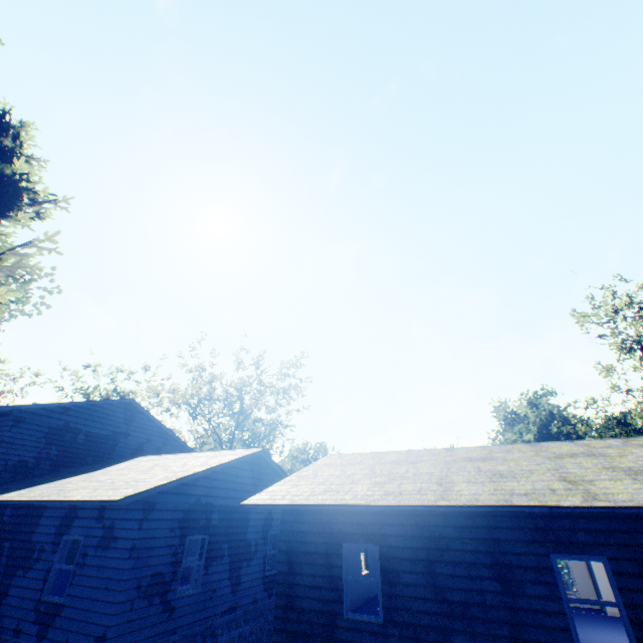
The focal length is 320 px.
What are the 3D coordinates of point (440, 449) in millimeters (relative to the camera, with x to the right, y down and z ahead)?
(4996, 5376, 13492)

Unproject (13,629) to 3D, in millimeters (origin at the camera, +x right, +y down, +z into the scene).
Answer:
(-8950, 8950, 9344)

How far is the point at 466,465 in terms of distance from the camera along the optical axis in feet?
34.4

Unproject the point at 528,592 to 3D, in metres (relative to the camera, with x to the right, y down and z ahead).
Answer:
(4.60, 6.00, 7.12)

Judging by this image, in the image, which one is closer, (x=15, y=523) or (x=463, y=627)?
(x=463, y=627)

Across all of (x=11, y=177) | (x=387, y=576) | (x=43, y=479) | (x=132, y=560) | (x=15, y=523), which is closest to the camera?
(x=387, y=576)

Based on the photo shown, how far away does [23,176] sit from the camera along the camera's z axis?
9648 mm

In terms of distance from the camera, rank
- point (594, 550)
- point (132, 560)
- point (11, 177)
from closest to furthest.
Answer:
point (594, 550) < point (132, 560) < point (11, 177)

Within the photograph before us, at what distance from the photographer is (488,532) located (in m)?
7.89

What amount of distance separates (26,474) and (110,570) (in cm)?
996

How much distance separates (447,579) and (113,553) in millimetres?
9110

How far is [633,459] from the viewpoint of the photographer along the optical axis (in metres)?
8.92

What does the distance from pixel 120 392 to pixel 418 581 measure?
59851mm

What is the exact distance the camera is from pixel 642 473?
7.76m

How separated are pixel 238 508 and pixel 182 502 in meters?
3.10

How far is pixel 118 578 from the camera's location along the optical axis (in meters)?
8.72

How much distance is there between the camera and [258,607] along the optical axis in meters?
12.9

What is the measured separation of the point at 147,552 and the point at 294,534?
4312mm

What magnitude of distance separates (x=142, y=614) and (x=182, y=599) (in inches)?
57.3

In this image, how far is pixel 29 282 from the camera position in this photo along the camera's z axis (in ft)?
61.8

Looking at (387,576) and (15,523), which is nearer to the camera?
(387,576)

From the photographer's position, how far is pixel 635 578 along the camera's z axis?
6.59 meters

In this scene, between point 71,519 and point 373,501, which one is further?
point 71,519
